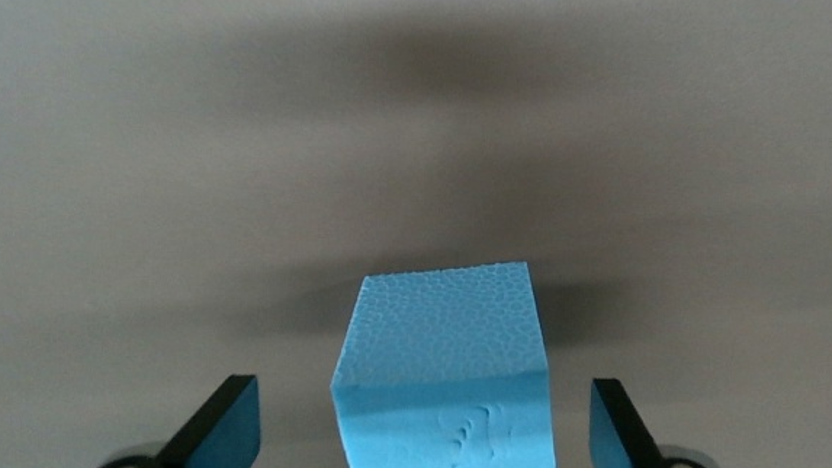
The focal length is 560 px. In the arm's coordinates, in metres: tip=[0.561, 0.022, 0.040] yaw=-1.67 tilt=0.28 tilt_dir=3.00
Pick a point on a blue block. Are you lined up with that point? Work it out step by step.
Blue block: pixel (445, 388)
Spot straight below the gripper: (426, 389)
Gap right in the picture ≈ 0.007 m
Gap up in the picture ≈ 0.020 m
Picture right, in the arm's axes = (cos(yaw), sin(yaw)) = (cos(-1.67), sin(-1.67)) = (-0.099, -0.995)
Picture up, in the arm's axes = (-sin(yaw), cos(yaw)) = (0.995, -0.099)
Move = gap right · picture right + gap up · picture up = 0.007 · (-0.099, -0.995) + 0.020 · (0.995, -0.099) = (0.019, -0.009) m
New position = tip + move = (0.561, 0.022) + (0.019, -0.009) = (0.580, 0.013) m
Distance to move = √(0.019² + (-0.009)²) = 0.021 m
Lined up (within 0.02 m)? 0.021 ≥ 0.02, so no
